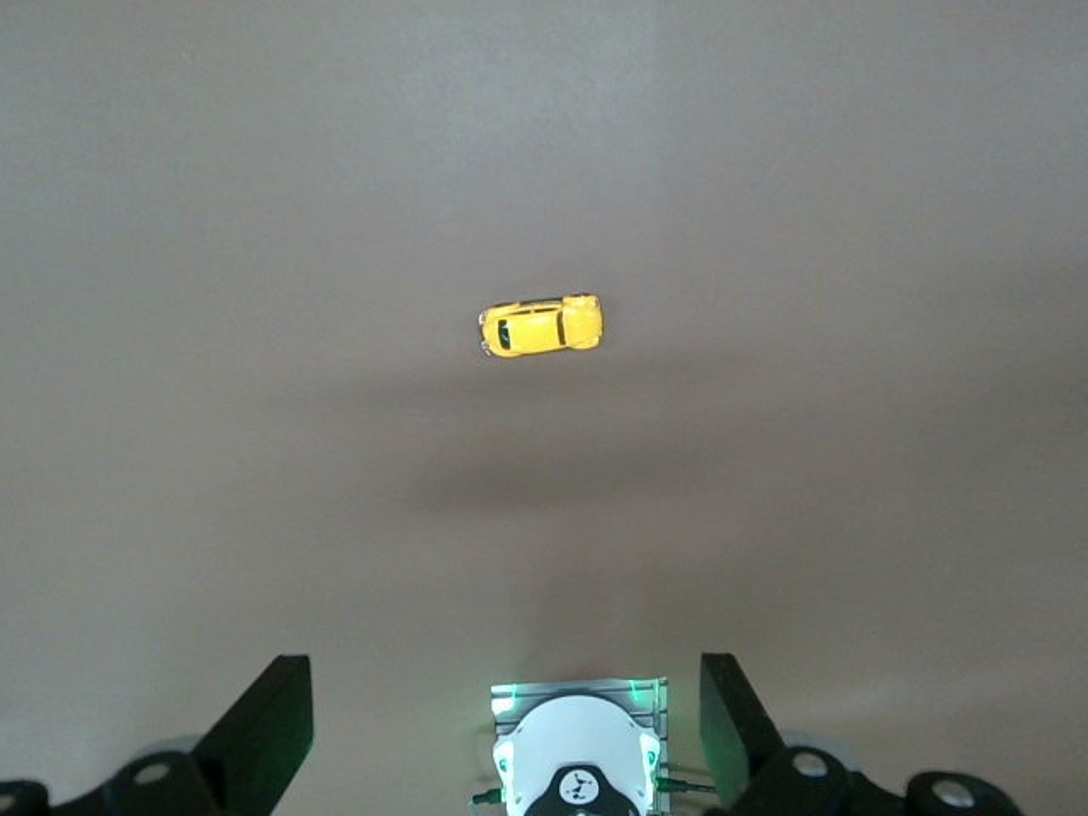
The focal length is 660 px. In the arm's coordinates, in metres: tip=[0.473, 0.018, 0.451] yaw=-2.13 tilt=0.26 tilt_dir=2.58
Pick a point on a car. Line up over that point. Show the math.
Car: at (553, 323)
Where the gripper would land: (535, 316)
Error right in the image ≈ 0.015 m
Error up in the image ≈ -0.006 m
Image right, in the arm's axes = (cos(yaw), sin(yaw)) = (cos(-2.13), sin(-2.13)) = (-0.531, -0.848)
Image up, in the arm's axes = (-sin(yaw), cos(yaw)) = (0.848, -0.531)
Move = error right × image right + error up × image up = 0.015 × (-0.531, -0.848) + (-0.006) × (0.848, -0.531) = (-0.013, -0.010) m
New position = tip + move = (0.473, 0.018) + (-0.013, -0.010) = (0.460, 0.008) m
Length of the move = √((-0.013)² + (-0.010)²) = 0.016 m
Already lined up (within 0.02 m)? 0.016 < 0.02, so yes
